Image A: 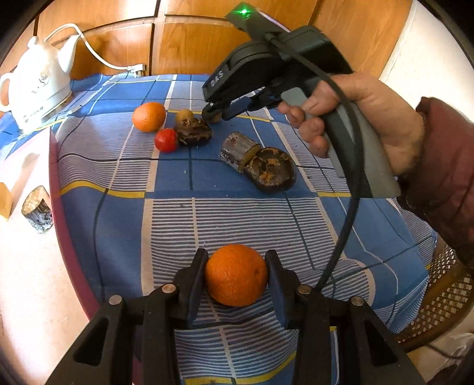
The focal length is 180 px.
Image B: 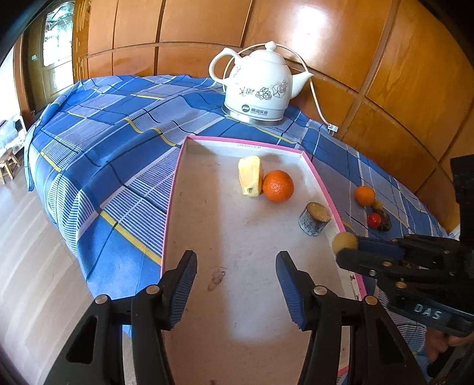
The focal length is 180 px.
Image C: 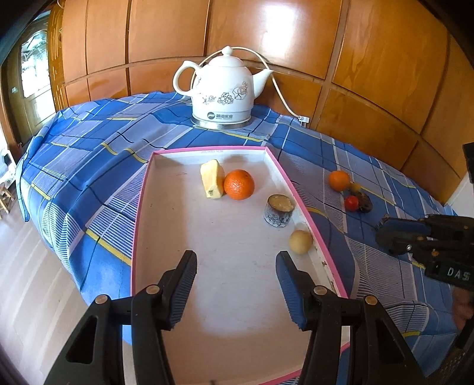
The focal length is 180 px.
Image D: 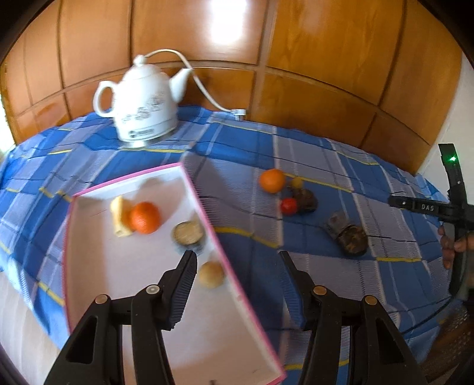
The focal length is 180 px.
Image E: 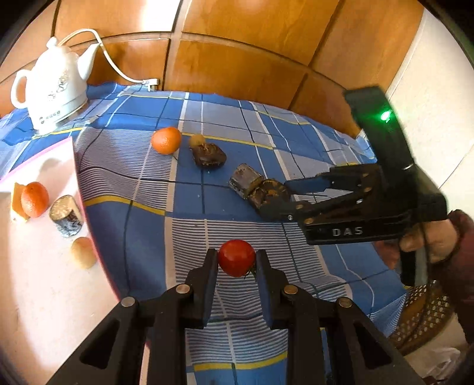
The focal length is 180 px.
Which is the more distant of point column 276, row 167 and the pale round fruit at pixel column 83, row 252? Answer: Point column 276, row 167
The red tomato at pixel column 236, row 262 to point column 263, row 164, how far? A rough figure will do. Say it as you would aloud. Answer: Twenty-one centimetres
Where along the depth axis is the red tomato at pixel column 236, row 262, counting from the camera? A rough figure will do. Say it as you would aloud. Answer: Eleven centimetres
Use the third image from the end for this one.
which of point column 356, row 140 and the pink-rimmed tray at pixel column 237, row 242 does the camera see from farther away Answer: Point column 356, row 140
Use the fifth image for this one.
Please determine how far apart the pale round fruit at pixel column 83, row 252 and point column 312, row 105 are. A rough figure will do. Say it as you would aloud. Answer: Sixty-seven centimetres
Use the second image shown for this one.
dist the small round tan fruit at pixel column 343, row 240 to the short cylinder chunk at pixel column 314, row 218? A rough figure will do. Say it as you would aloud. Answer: Five centimetres
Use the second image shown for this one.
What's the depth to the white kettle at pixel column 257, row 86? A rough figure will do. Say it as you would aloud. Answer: Thirty-one centimetres
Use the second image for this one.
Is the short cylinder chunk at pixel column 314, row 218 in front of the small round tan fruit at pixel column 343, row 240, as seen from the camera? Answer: No
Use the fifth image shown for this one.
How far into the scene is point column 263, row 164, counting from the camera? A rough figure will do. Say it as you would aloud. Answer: Twenty-eight centimetres
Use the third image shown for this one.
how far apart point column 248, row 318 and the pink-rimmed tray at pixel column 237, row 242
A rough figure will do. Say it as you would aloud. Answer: Eight centimetres
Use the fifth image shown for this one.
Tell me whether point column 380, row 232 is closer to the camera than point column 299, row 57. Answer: Yes
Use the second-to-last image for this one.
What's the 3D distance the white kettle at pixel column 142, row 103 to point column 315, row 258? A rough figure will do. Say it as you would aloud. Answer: Forty centimetres
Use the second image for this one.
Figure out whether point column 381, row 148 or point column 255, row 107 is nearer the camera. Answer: Point column 255, row 107
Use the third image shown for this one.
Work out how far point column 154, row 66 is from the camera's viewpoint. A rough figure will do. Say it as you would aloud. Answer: Forty-nine centimetres
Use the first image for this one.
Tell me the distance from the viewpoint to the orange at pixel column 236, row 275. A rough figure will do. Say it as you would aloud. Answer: Nine centimetres
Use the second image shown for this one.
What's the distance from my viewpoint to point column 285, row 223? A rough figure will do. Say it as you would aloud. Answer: Twenty-one centimetres
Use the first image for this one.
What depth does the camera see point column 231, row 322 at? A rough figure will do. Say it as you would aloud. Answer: Nine centimetres
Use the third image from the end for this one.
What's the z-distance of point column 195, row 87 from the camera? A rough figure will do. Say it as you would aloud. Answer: Thirty-four centimetres
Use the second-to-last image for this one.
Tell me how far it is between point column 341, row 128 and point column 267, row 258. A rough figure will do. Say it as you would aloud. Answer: Fifty centimetres
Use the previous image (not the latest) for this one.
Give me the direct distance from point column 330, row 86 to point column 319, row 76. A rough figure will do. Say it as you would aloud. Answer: Five centimetres
